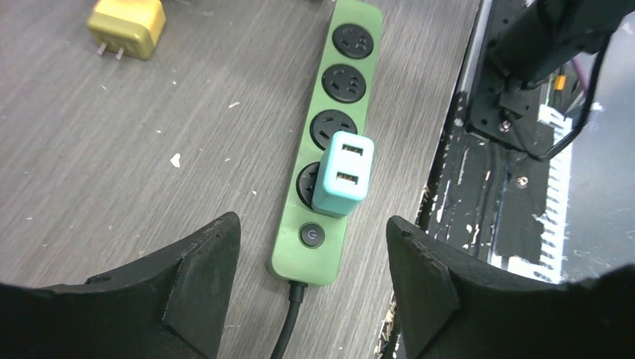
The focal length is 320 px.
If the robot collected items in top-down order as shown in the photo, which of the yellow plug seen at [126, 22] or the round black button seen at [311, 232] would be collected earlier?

The yellow plug

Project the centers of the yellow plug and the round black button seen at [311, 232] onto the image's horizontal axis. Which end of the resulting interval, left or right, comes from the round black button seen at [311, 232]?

Right

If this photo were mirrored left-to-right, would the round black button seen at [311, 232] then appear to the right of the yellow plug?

No

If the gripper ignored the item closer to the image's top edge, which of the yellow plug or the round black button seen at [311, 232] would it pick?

The round black button

